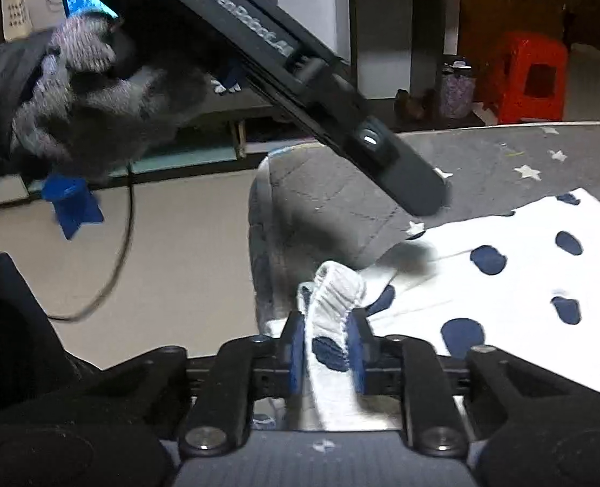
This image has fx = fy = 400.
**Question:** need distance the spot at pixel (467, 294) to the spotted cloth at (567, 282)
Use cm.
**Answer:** The 3D distance between the spot at pixel (467, 294) and the spotted cloth at (567, 282) comes to 7.3 centimeters.

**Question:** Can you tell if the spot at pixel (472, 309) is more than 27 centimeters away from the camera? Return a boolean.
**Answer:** False

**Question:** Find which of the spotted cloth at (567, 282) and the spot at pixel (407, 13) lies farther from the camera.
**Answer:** Checking the spotted cloth at (567, 282) against the spot at pixel (407, 13), the farther from the camera turns out to be the spot at pixel (407, 13).

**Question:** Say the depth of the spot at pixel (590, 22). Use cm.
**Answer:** In this image, the depth of the spot at pixel (590, 22) is roughly 308.5 centimeters.

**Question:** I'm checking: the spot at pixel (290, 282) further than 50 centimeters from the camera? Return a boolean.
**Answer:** False

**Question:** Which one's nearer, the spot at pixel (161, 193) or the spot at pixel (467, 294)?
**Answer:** In this photo, of the spot at pixel (161, 193) and the spot at pixel (467, 294), the one closer to the camera is the spot at pixel (467, 294).

